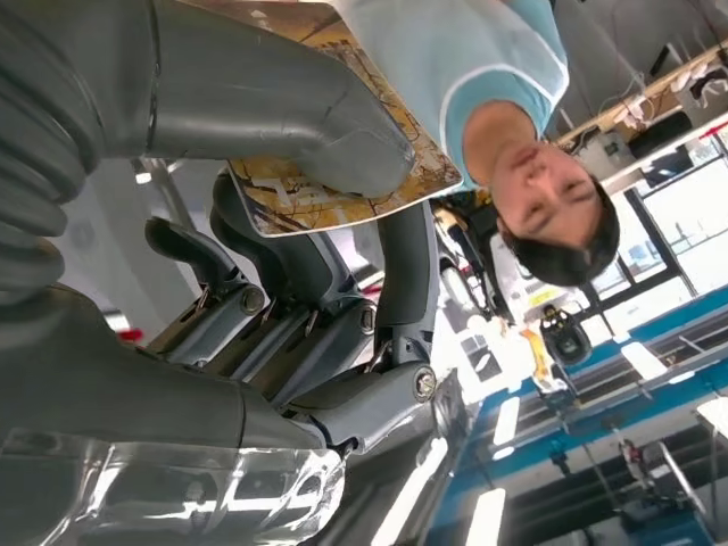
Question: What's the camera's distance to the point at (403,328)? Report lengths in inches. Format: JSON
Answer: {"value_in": 5.2}

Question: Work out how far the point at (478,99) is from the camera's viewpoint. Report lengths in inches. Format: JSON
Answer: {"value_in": 32.1}

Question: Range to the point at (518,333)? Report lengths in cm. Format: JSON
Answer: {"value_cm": 205.4}

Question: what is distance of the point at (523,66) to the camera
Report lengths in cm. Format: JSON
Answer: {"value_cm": 81.0}

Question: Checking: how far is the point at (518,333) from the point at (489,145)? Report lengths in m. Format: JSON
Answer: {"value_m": 1.418}

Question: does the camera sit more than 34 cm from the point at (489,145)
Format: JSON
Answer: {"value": true}

